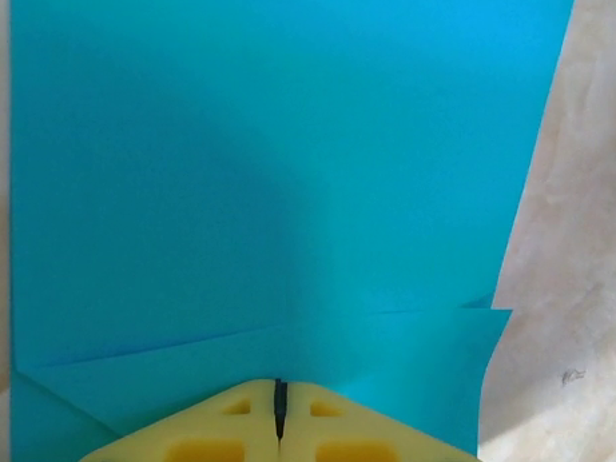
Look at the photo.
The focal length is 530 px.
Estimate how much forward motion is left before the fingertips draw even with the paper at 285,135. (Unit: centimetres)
0.8 cm
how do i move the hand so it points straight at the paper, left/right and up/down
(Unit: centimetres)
Right 0.1 cm, then up 4.8 cm
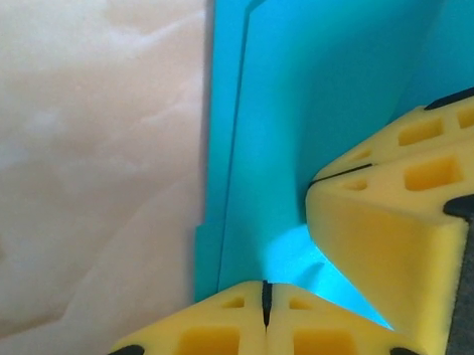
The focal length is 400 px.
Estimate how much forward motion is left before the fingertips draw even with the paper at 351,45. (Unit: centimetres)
2.8 cm
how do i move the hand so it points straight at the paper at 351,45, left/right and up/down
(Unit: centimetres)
Right 2.0 cm, then up 5.5 cm
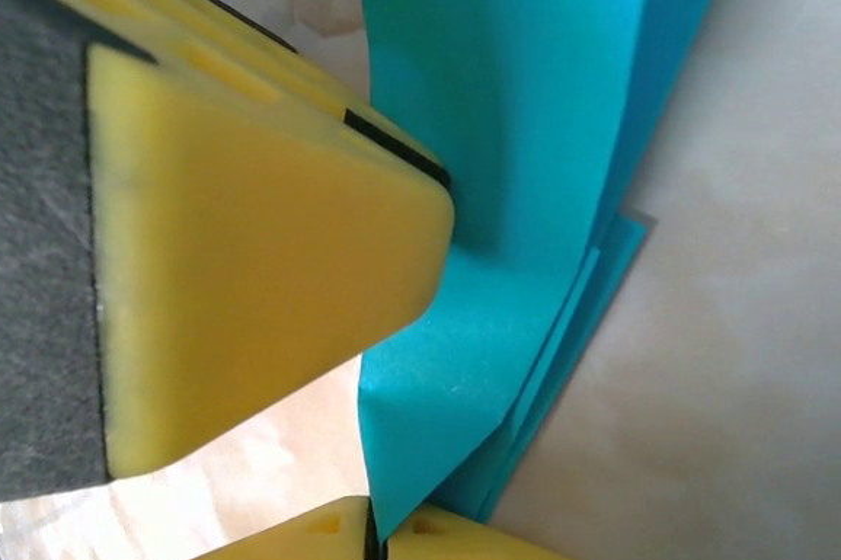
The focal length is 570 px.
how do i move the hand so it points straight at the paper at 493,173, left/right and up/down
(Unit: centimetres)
Right 1.4 cm, then up 5.7 cm
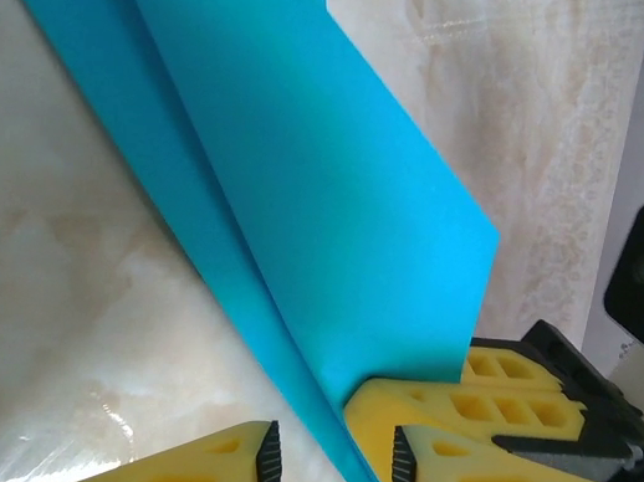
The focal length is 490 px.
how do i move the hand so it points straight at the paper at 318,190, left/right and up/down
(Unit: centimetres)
Left 0.4 cm, then up 4.1 cm
